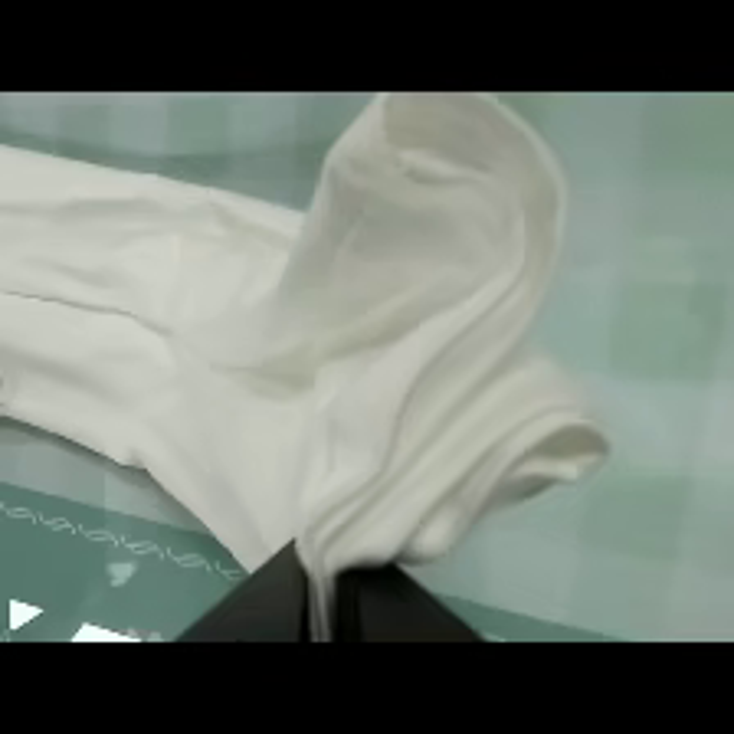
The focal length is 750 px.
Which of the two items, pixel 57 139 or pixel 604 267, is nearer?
pixel 604 267

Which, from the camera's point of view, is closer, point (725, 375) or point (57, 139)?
point (725, 375)

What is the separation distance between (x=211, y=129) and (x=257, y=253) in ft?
0.243

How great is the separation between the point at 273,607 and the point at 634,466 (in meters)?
0.226

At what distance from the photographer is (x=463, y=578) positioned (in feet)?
1.196

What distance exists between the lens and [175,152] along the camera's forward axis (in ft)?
1.289

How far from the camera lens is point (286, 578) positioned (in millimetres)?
160

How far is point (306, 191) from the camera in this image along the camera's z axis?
363 millimetres

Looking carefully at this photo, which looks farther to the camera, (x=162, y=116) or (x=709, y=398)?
(x=162, y=116)

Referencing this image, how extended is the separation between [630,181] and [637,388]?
83mm

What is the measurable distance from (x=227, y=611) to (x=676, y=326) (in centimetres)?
23.7

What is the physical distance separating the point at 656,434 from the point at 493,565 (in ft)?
0.317

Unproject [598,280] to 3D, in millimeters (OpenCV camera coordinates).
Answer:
(116, -53, 312)

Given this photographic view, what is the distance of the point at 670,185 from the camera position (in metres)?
0.293

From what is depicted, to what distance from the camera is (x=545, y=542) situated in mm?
343

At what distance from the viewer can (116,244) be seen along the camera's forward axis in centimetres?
38.4

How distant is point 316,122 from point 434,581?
0.750 feet

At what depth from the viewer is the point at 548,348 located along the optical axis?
32.4cm

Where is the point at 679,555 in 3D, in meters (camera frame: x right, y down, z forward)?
(0.153, 0.062, 0.318)

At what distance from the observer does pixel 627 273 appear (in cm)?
30.6

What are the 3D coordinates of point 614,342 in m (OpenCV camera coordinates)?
(0.123, -0.027, 0.313)
